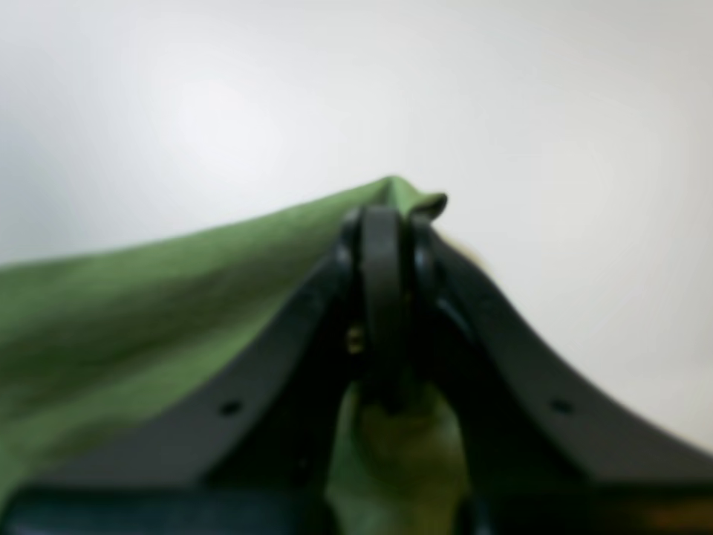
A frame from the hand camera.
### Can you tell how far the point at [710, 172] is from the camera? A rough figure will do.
about 5in

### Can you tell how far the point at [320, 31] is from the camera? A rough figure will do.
about 6in

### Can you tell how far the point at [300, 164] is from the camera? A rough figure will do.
about 6in

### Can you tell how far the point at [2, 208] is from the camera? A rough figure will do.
about 6in

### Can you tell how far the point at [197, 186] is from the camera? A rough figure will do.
about 6in

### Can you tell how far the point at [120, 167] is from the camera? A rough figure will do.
about 6in

